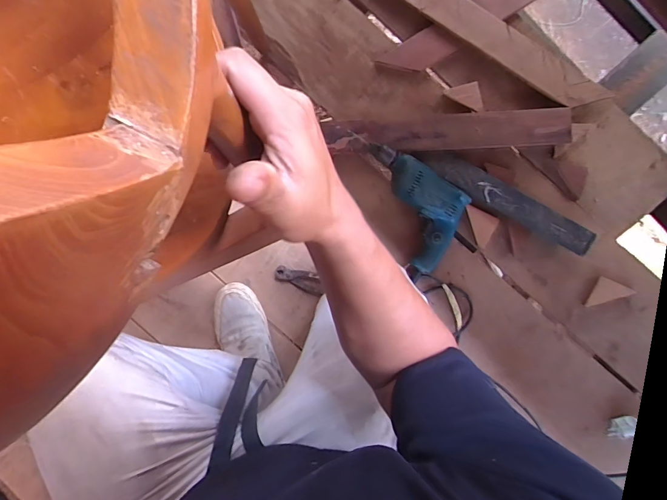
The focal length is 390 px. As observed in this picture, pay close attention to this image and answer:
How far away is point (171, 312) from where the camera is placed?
2.712 ft

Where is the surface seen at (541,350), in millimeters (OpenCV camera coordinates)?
(388, 187, 728)

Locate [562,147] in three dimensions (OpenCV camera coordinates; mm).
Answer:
(424, -190, 721)

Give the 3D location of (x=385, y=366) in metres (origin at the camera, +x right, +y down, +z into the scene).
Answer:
(0.049, 0.108, 0.361)

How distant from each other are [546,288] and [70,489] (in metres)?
0.760

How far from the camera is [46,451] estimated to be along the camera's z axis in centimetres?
39.2

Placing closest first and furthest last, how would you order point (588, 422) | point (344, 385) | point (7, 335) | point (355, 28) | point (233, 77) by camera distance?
point (7, 335) → point (233, 77) → point (344, 385) → point (588, 422) → point (355, 28)

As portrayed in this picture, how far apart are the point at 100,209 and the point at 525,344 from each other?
77.7 centimetres

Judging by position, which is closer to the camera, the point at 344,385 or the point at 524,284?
the point at 344,385

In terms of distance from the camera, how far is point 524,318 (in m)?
0.738

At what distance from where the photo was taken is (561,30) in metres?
1.449

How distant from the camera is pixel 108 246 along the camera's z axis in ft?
0.459

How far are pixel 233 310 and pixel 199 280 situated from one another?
0.116 metres

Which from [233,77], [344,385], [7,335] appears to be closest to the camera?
[7,335]

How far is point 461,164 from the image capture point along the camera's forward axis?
2.460 ft

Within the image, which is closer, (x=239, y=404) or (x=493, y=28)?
(x=239, y=404)

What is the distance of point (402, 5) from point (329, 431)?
2.518 ft

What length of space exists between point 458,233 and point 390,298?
0.485 metres

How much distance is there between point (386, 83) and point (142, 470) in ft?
2.452

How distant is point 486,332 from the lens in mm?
753

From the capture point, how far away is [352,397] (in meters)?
0.498

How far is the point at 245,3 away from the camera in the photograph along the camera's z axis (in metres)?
0.635

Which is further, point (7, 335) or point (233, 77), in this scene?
point (233, 77)
